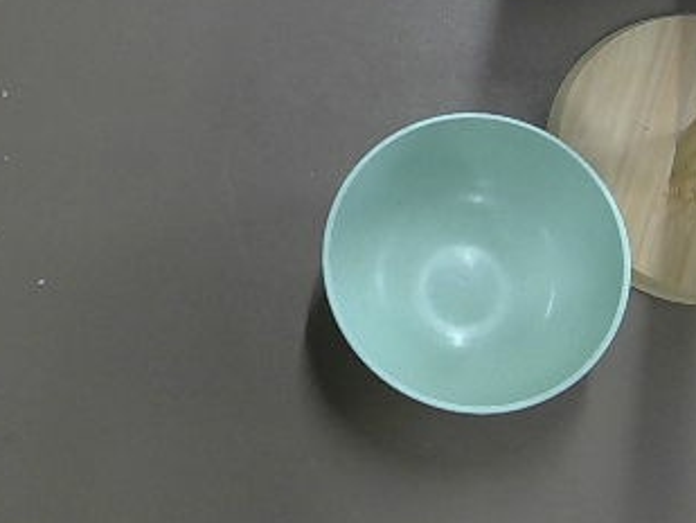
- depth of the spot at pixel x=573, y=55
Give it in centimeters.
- 53.5 centimeters
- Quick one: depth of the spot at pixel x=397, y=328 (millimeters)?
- 484 millimeters
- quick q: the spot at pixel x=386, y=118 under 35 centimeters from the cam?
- no
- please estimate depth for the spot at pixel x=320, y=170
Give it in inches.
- 20.6 inches
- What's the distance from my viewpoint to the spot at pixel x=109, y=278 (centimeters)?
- 51.1 centimeters
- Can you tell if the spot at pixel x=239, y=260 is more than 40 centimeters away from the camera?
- yes
